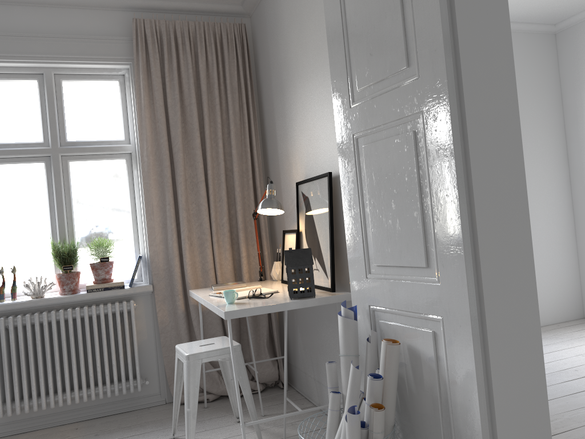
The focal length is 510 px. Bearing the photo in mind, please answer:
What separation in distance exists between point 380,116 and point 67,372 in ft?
8.32

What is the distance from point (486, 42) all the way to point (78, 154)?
2.75 m

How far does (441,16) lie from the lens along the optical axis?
166 centimetres

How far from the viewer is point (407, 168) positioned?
1.85 meters

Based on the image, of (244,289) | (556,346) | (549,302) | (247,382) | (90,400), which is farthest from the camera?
(549,302)

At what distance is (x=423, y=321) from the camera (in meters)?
1.85

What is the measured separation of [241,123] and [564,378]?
275 centimetres

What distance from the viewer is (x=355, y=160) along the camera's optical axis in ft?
6.98

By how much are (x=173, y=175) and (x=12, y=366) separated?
5.09 feet

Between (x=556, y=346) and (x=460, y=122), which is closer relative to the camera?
(x=460, y=122)

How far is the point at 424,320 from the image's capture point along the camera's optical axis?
6.04 feet

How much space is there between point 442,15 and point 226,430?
2415mm

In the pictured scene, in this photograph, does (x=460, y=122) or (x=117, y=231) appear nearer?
(x=460, y=122)

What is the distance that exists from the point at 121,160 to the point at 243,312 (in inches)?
71.7

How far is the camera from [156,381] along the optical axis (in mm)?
3486

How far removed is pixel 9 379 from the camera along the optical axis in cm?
311

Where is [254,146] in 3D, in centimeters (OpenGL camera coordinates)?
(-27, 52, -365)

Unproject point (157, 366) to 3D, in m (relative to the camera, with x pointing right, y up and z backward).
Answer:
(-0.93, -1.02, -3.49)

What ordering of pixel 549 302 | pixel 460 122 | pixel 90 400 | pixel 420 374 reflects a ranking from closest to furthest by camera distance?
pixel 460 122, pixel 420 374, pixel 90 400, pixel 549 302

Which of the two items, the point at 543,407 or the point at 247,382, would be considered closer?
the point at 543,407

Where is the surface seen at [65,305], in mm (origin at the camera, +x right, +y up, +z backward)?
(-1483, -574, -3316)

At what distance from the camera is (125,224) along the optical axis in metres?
3.58

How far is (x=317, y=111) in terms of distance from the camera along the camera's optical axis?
2.80 meters
